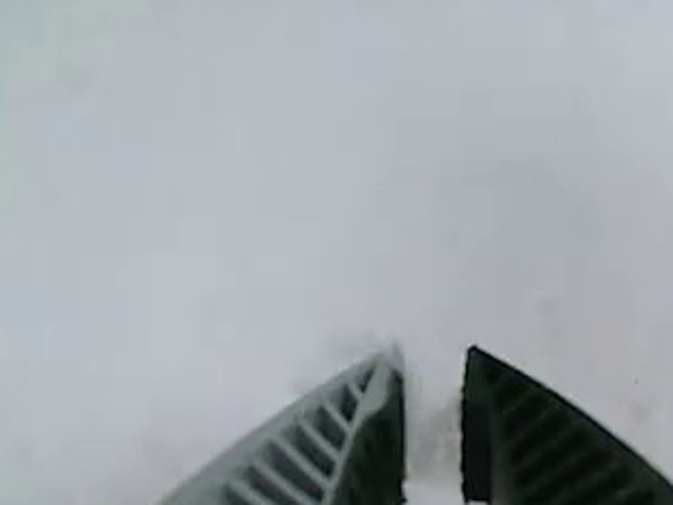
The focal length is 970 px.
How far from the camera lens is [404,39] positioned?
0.351 metres

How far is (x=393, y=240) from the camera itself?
28.3 cm

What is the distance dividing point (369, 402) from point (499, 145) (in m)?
0.191

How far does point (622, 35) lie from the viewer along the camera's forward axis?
1.067 ft

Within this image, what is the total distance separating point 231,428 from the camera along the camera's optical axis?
0.831ft

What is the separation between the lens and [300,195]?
0.305 metres

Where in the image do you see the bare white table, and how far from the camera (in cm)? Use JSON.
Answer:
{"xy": [415, 57], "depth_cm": 34.2}

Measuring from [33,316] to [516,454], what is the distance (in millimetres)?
212

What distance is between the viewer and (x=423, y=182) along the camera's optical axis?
297mm

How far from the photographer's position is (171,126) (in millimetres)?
342

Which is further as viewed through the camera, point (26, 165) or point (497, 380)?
point (26, 165)

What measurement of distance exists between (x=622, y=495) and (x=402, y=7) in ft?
0.955

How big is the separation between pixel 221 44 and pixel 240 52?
12 mm

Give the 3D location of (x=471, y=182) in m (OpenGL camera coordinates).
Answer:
(0.041, 0.021, -0.293)

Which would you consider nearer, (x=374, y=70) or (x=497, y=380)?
(x=497, y=380)

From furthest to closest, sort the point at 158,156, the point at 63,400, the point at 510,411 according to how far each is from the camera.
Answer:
the point at 158,156, the point at 63,400, the point at 510,411

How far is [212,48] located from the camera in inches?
14.60

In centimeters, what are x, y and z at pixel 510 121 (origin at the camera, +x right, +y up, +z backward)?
(5.5, 4.2, -30.7)
